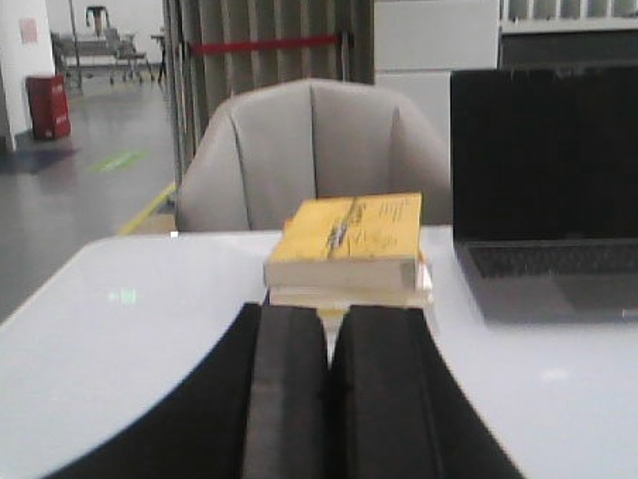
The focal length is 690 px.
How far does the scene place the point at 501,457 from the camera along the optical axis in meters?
0.080

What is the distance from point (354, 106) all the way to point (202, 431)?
1158 millimetres

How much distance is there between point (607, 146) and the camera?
0.819 meters

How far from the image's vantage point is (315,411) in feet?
0.297

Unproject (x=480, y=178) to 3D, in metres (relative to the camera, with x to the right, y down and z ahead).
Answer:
(0.196, -0.073, 0.831)

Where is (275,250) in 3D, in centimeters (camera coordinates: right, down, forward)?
(-4.3, 1.1, 68.9)

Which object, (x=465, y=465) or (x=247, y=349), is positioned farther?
(x=247, y=349)

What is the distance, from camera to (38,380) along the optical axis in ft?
1.966

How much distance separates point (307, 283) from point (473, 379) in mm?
179

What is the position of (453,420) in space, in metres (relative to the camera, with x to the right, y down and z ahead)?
(0.017, 0.022, 0.086)

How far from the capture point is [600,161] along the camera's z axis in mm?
822

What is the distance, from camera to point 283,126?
1205mm

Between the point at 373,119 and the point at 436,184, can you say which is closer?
the point at 436,184

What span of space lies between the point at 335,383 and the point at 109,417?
1.584 feet

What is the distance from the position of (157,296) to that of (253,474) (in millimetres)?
706

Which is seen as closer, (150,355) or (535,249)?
(150,355)

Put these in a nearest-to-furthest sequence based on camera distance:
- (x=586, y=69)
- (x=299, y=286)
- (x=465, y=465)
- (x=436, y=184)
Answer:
(x=465, y=465) < (x=299, y=286) < (x=586, y=69) < (x=436, y=184)

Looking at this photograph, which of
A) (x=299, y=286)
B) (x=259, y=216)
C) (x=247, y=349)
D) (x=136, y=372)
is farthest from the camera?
(x=259, y=216)

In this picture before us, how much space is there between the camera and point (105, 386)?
584 millimetres

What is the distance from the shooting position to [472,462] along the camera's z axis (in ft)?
0.258

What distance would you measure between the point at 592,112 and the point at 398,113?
1.395ft

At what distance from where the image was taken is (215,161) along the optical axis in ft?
3.746
